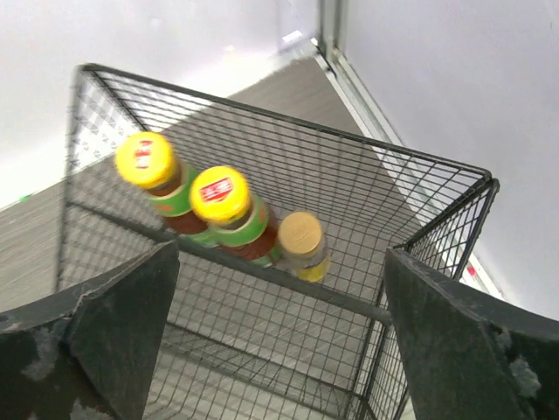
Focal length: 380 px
Question: Loading items starting from the right side of the image, is the yellow-lid shaker at (147, 164) loaded after or before the yellow-lidded shaker at (301, 236)?
Answer: after

Question: If the yellow-lidded shaker at (301, 236) rolls and bumps the yellow-lid shaker at (147, 164), does the yellow-lid shaker at (147, 164) get pushed right or left as the camera sees it?
Answer: left

